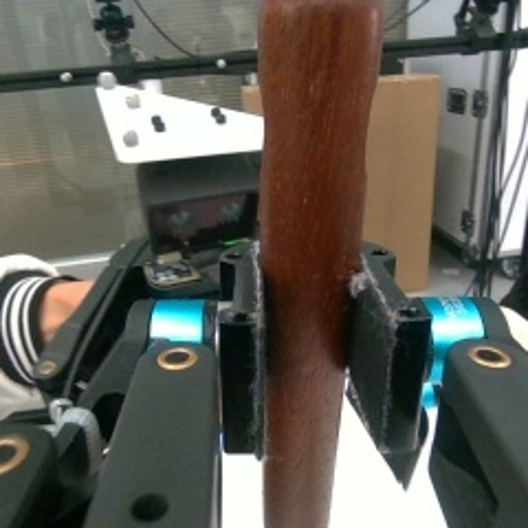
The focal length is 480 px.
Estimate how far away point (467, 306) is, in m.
0.09
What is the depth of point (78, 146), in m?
2.50
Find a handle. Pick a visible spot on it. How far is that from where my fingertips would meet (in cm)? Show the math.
Where the fingertips would meet: at (291, 290), depth ≈ 11.2 cm
Handle: at (315, 166), depth ≈ 8.2 cm
Forward = object depth − fingertip depth = 8.2 − 11.2 = -3.0 cm
Right of the fingertips ≈ 0.2 cm
Down from the fingertips ≈ -2.3 cm
Straight-line distance = √(forward² + right² + down²) = √((-3.0)² + 0.2² + (-2.3)²) = 3.8 cm
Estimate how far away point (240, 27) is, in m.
2.39
